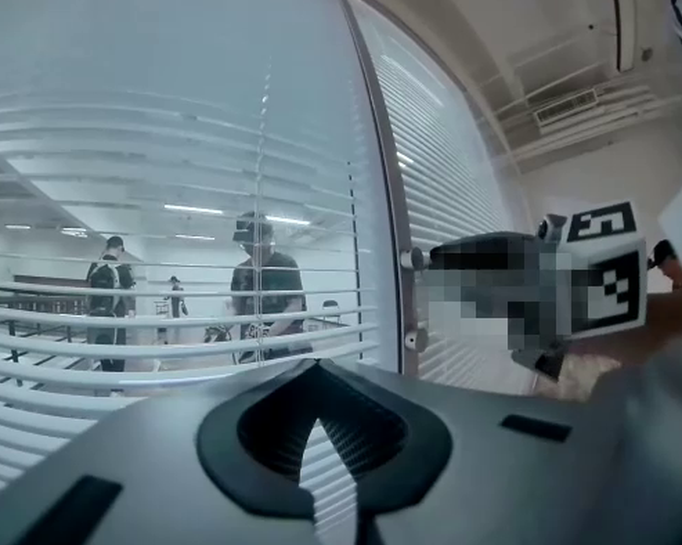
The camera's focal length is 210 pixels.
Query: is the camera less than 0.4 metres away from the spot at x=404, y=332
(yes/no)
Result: yes
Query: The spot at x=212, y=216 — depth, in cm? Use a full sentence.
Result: In this image, the depth of the spot at x=212, y=216 is roughly 14.4 centimetres.
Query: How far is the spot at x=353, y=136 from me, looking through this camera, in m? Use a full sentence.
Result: The depth of the spot at x=353, y=136 is 0.241 metres.
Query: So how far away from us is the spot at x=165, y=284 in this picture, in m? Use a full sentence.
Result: In this image, the depth of the spot at x=165, y=284 is roughly 0.119 metres.
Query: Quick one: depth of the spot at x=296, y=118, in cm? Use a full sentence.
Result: Along the camera's viewing axis, the spot at x=296, y=118 is 19.1 centimetres out.
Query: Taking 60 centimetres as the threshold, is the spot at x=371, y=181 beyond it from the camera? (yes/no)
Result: no
